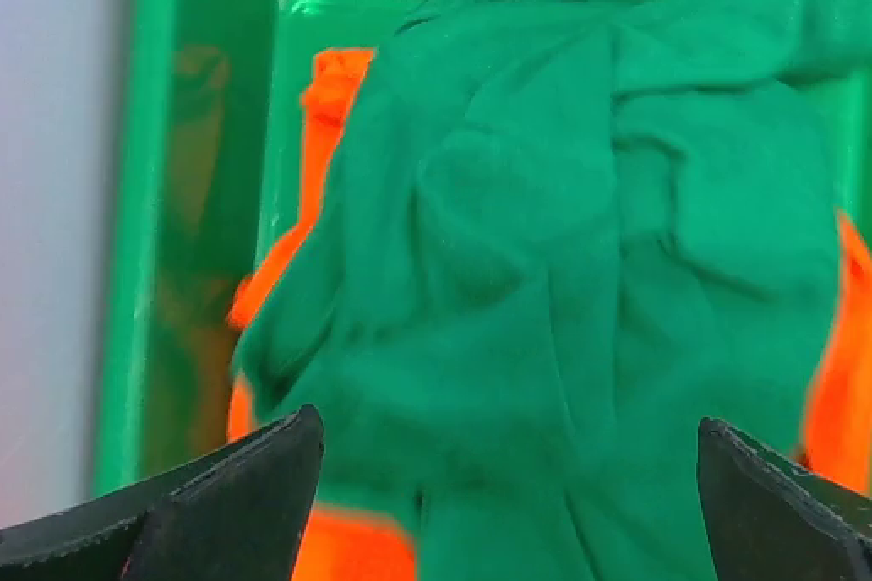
**Horizontally in the frame, is the hand to the right or left of the green cloth at (572, 255)?
[A] left
[B] right**
A

**Does the green cloth at (572, 255) appear to the left or to the right of the green plastic tray at (237, 17) in the frame?
[A] right
[B] left**
A

**Would the fingertips overshoot the green plastic tray at (237, 17) if the gripper advanced 6 centimetres?
[A] No
[B] Yes**
A

**With respect to the picture, does the green cloth at (572, 255) head down or up to reach the green plastic tray at (237, 17)?
[A] down
[B] up**
B

